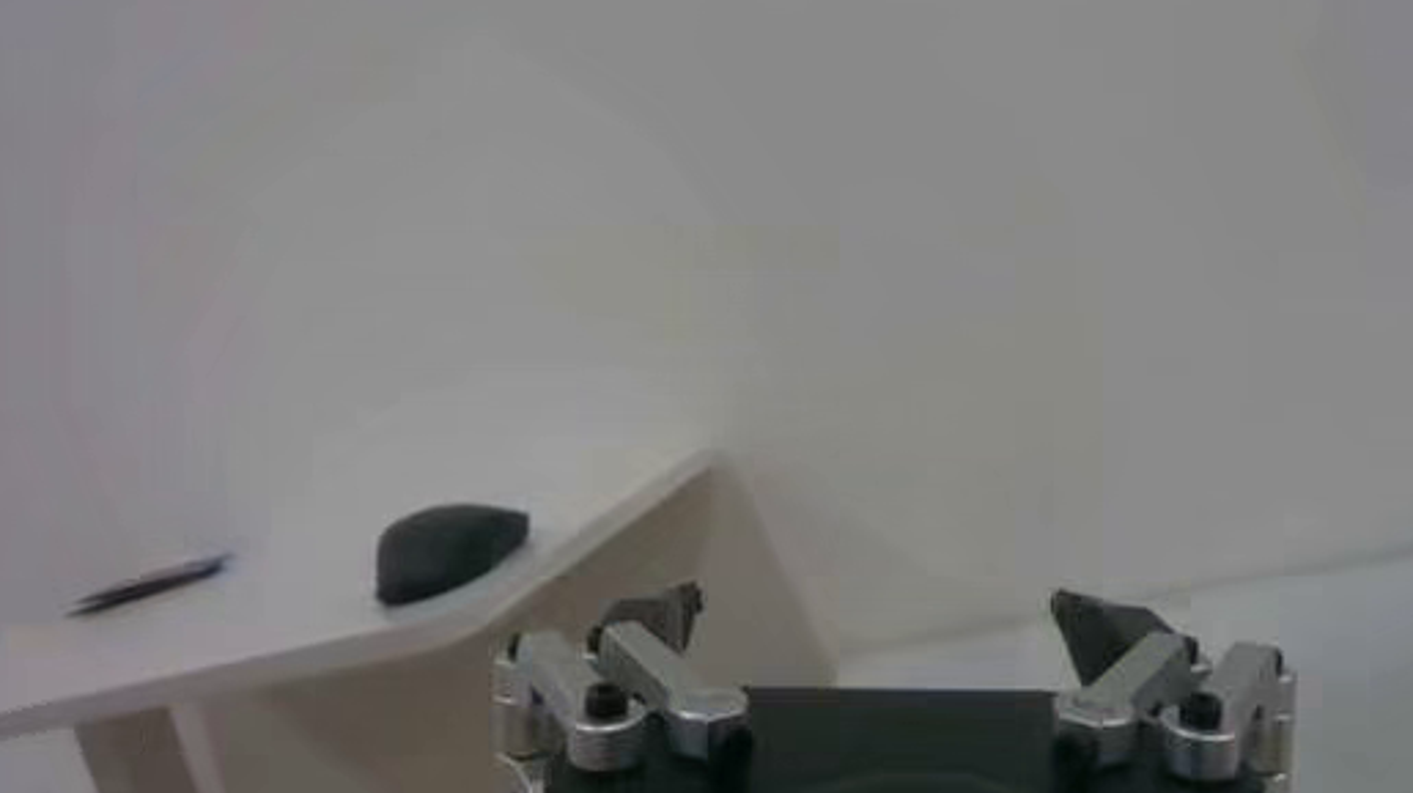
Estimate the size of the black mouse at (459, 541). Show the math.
Physical size ≈ 8.7 cm
Opposite edges: (376, 569), (527, 519)
Size in pixels = √((527 − 376)² + (569 − 519)²) = 159 px
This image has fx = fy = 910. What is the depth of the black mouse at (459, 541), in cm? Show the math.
Distance from the camera = focal length × physical size / size in pixels = 910 × 8.7 / 159 = 49.8 cm
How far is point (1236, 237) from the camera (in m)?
0.635
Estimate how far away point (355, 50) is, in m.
0.733
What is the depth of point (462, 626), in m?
0.439
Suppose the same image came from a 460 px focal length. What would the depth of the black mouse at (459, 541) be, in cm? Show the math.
Distance from the camera = focal length × physical size / size in pixels = 460 × 8.7 / 159 = 25.2 cm
